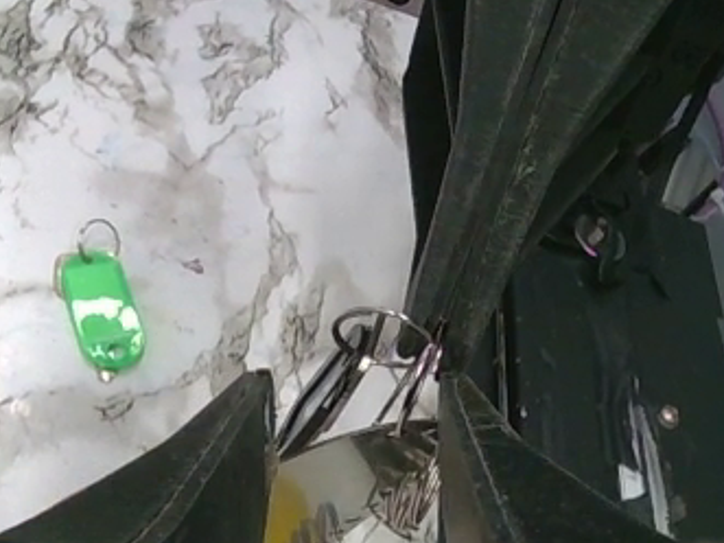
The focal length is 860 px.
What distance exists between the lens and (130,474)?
99 millimetres

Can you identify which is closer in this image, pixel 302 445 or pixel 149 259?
pixel 302 445

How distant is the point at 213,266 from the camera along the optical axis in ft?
1.14

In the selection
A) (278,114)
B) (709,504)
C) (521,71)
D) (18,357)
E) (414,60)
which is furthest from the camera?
(278,114)

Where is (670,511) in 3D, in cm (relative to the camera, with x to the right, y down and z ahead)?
(13.2, 10.2, 35.9)

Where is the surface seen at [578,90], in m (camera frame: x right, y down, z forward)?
(0.036, -0.030, 0.140)

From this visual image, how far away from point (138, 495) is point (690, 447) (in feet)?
1.13

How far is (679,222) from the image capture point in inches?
18.77

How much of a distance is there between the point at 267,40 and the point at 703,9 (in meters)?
0.30

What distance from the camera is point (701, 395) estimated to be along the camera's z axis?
1.329ft

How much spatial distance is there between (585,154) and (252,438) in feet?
0.34

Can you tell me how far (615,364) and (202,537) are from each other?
0.34 m

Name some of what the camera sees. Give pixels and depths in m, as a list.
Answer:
- green-headed key (103, 314): 0.309 m

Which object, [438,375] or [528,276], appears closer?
[438,375]

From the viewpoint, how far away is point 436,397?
0.15m

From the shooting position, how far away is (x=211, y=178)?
371 mm

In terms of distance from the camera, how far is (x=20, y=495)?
0.27 m

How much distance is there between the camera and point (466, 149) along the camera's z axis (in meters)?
0.14
